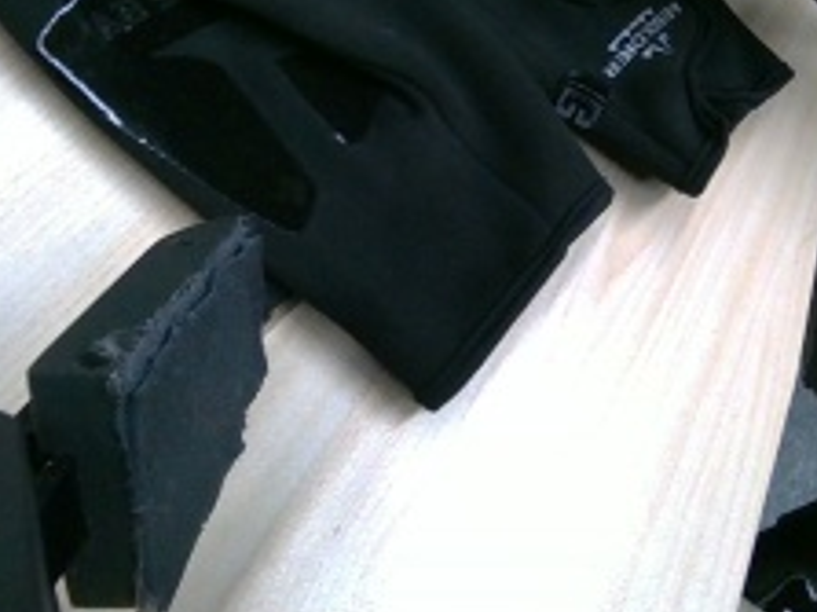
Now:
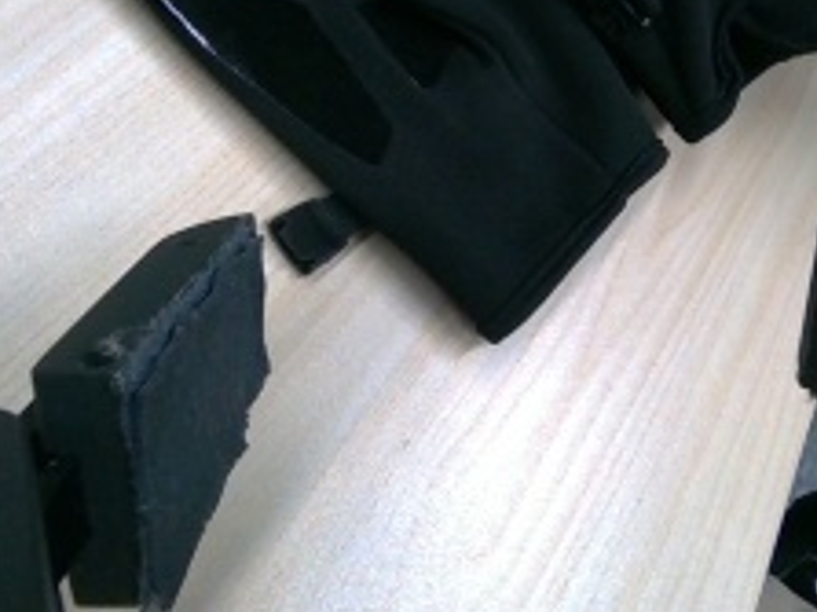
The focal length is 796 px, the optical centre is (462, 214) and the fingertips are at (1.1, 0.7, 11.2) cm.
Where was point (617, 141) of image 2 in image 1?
[556, 184]
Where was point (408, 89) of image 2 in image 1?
[333, 146]
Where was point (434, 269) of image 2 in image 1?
[364, 337]
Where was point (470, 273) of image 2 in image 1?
[405, 337]
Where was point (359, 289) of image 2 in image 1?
[284, 364]
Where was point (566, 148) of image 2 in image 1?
[502, 197]
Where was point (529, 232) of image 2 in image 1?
[464, 291]
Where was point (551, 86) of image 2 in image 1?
[486, 131]
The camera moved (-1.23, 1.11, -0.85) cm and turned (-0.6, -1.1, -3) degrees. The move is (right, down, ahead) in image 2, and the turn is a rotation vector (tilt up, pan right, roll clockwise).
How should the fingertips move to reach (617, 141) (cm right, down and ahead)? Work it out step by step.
Match in image 1: (556, 184)
Lens distortion: small
Without the rotation = (556, 184) rotated by (0.6, 1.1, 3) degrees = (573, 181)
Parallax in x = 573 - 617 = -44 px
Pixels from centre = 573 - 462 = 111 px
Depth = (focal length × move right - pixels from centre × move ahead) / parallax = (796 × (-1.23) - 111 × (-0.85)) / (-44) = (-979.08 - (-94.35)) / (-44) = -884.73 / (-44) = 20.1 cm
Right of the camera = (x - centre x) × depth / focal length = (617 - 462) × 20.1 / 796 = 3.9 cm
Down from the camera = (y - centre y) × depth / focal length = (141 - 214) × 20.1 / 796 = -1.8 cm
Offset = (right, down, depth) - fingertips = (3.9, -1.8, 20.1) - (1.1, 0.7, 11.2) = (2.8, -2.5, 8.9) cm
Would closing now pinch that exact spot? no
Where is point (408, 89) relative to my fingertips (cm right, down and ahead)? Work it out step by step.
Match in image 1: (333, 146)
Lens distortion: small
Without the rotation = (333, 146) rotated by (0.6, 1.1, 3) degrees = (352, 132)
Parallax in x = 352 - 408 = -56 px
Pixels from centre = 352 - 462 = -110 px
Depth = (focal length × move right - pixels from centre × move ahead) / parallax = (796 × (-1.23) - (-110) × (-0.85)) / (-56) = (-979.08 - 93.5) / (-56) = -1072.58 / (-56) = 19.2 cm
Right of the camera = (x - centre x) × depth / focal length = (408 - 462) × 19.2 / 796 = -1.3 cm
Down from the camera = (y - centre y) × depth / focal length = (89 - 214) × 19.2 / 796 = -3.0 cm
Offset = (right, down, depth) - fingertips = (-1.3, -3.0, 19.2) - (1.1, 0.7, 11.2) = (-2.4, -3.7, 8.0) cm
Would closing now pinch that exact spot? no
